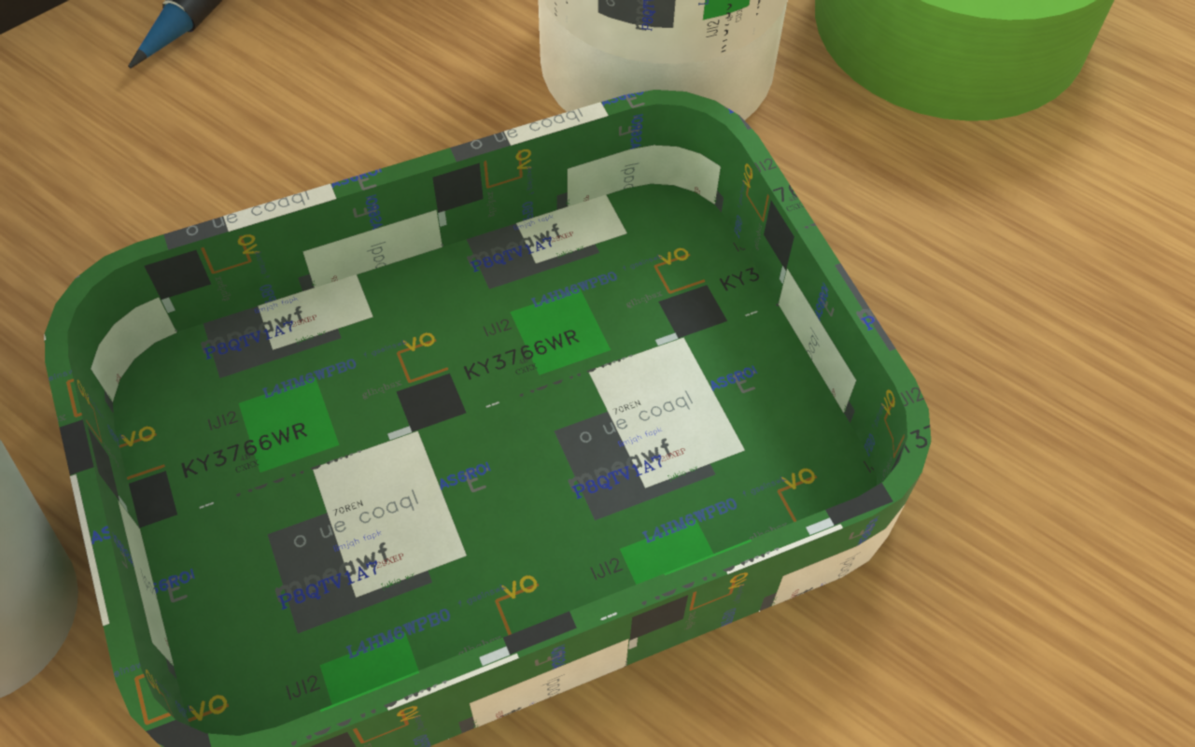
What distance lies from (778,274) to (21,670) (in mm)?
247

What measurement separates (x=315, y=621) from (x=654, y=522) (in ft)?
0.329

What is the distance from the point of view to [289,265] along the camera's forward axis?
1.263 feet

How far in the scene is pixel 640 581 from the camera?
34.7cm

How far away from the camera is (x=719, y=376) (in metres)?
0.383

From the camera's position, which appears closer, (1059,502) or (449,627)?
(449,627)

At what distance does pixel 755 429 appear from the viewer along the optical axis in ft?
1.225

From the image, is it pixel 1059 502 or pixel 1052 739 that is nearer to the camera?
pixel 1052 739

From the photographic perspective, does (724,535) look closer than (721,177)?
Yes

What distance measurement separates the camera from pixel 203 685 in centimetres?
33.0

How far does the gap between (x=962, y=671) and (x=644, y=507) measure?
0.099m

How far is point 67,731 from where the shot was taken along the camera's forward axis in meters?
0.326

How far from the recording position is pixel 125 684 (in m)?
0.291

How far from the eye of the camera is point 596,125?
0.389 m

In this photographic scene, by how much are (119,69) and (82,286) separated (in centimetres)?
13.7

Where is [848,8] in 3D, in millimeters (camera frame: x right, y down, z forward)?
(90, -131, 437)

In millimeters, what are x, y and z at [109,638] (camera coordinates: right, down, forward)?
(-118, 64, 297)
